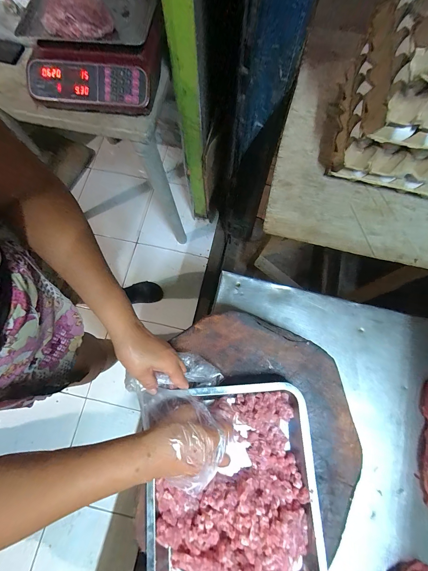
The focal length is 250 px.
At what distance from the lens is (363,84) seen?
45.4 centimetres

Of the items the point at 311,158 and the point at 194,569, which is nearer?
the point at 194,569

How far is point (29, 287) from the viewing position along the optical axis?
344 millimetres

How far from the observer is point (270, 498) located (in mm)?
374

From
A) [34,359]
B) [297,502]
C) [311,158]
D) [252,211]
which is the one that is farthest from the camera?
[252,211]

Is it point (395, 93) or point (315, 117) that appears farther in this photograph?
point (315, 117)

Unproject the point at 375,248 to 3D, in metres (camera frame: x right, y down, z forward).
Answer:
(0.301, -0.066, 0.463)

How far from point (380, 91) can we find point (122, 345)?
54.7 centimetres

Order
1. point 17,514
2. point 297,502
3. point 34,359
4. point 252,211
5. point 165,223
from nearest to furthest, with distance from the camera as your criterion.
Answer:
point 17,514 → point 297,502 → point 34,359 → point 252,211 → point 165,223

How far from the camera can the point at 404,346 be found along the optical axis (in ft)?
1.821

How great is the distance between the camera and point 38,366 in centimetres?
46.8

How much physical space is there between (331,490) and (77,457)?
40.3 cm

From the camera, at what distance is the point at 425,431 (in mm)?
508

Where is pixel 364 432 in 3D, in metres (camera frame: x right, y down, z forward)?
(0.319, 0.315, 0.519)

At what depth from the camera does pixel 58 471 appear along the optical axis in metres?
0.276

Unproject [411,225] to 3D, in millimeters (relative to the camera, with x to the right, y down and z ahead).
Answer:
(376, -113, 475)

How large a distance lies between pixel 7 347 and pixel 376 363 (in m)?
0.691

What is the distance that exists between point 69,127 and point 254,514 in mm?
986

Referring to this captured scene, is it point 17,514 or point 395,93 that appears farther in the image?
point 395,93

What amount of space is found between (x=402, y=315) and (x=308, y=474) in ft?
1.345

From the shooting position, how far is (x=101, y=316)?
1.098 feet

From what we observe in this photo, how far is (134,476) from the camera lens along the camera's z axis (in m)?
0.296

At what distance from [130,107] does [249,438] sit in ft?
2.587
